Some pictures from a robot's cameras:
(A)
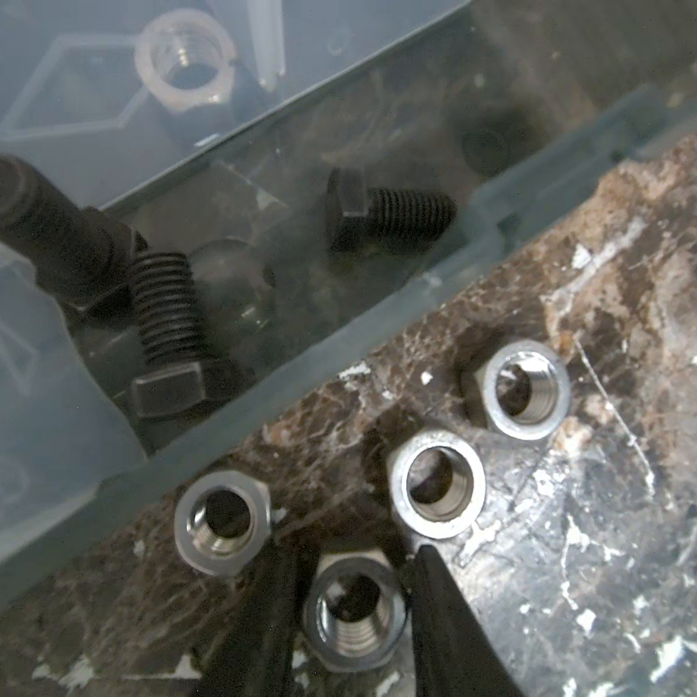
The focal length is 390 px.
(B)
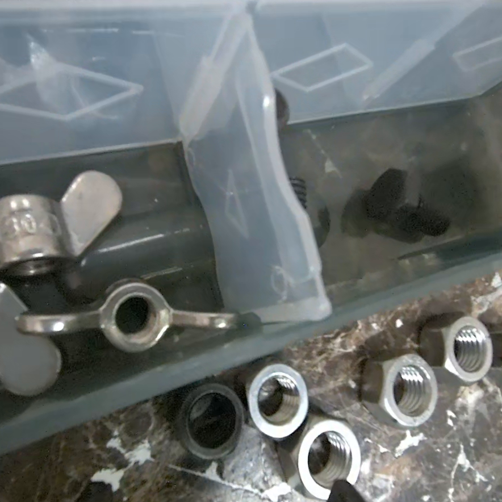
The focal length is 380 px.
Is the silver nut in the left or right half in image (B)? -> right
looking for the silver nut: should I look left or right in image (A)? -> left
